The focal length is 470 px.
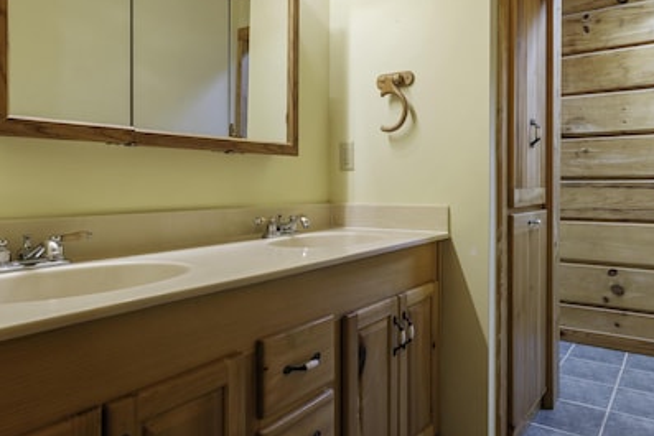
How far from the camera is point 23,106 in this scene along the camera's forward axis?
115 centimetres

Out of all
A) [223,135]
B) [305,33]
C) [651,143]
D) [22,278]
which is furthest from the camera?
[651,143]

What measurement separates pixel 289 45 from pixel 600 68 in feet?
6.90

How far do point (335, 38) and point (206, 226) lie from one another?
0.96 metres

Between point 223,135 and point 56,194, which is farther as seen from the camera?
point 223,135

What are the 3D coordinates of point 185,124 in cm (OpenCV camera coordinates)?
(-42, -29, 148)

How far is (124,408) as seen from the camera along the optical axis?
0.83 m

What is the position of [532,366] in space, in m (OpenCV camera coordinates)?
(0.86, 0.61, 1.93)

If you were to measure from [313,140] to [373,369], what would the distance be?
957 mm

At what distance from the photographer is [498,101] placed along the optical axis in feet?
5.17

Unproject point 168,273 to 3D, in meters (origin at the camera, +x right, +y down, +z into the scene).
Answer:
(-0.37, 0.13, 1.19)

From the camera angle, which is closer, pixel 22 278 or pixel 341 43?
pixel 22 278

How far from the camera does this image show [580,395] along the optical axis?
2.22 meters

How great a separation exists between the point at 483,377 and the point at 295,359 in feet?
2.71

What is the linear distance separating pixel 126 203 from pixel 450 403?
4.13ft

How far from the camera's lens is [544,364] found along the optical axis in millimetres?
2066

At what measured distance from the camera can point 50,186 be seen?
1.22 m

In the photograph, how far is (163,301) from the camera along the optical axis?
2.78 feet

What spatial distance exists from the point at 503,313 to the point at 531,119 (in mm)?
795

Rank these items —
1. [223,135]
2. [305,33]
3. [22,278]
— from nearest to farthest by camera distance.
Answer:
[22,278] → [223,135] → [305,33]

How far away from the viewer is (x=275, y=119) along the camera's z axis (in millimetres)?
1764

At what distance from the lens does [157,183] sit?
144cm

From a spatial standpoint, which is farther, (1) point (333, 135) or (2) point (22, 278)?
(1) point (333, 135)
